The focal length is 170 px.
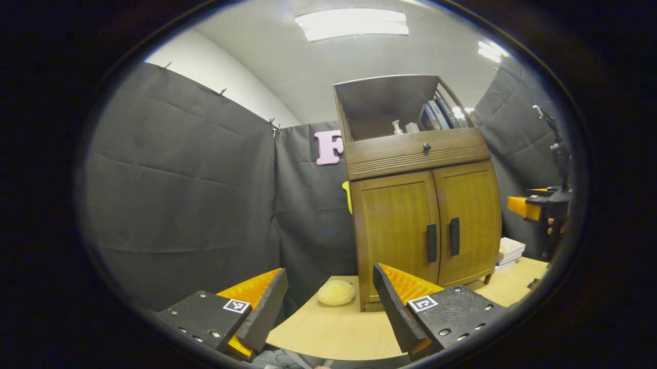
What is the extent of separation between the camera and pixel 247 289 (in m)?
0.082

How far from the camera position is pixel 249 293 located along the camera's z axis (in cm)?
7.8

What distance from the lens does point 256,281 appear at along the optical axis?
0.096 m

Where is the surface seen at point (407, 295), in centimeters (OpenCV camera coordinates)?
(5.0, 7.7, 7.2)

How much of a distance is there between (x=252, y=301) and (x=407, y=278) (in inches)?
4.20

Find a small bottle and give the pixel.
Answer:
(396,126)

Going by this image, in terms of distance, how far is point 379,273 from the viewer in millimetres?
109

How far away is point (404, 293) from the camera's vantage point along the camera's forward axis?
75 mm

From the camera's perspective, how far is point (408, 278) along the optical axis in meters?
0.091

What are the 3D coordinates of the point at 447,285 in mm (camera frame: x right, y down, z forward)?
(324, 304, 276)

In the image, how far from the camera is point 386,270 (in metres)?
0.110

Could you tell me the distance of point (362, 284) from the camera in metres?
0.344
